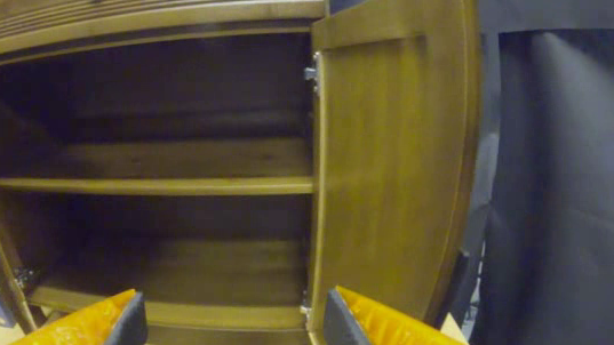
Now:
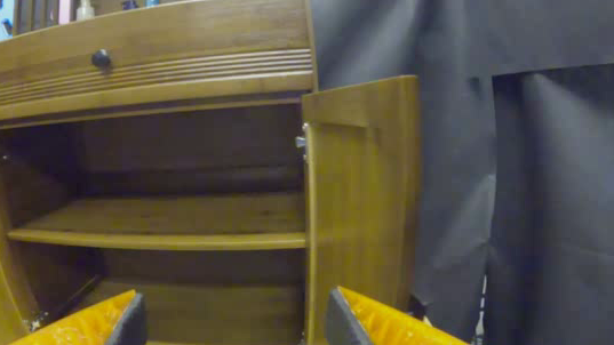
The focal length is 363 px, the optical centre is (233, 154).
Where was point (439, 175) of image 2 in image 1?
hidden
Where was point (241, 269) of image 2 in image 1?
[237, 222]
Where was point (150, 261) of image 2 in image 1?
[141, 211]
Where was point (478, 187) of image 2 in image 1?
[482, 144]
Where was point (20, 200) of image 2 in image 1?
[1, 147]
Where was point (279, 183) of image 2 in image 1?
[281, 127]
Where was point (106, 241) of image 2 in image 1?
[93, 187]
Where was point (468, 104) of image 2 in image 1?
hidden
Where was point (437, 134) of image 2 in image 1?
hidden
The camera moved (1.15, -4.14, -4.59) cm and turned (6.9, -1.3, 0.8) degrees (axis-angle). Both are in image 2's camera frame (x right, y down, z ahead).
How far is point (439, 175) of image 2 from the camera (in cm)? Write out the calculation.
In image 1: hidden, so can't triangulate
Estimated depth ≈ 100.0 cm
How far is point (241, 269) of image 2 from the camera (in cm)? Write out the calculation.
In image 1: (237, 222)
Lens distortion: too large to triangulate
Estimated depth ≈ 91.1 cm
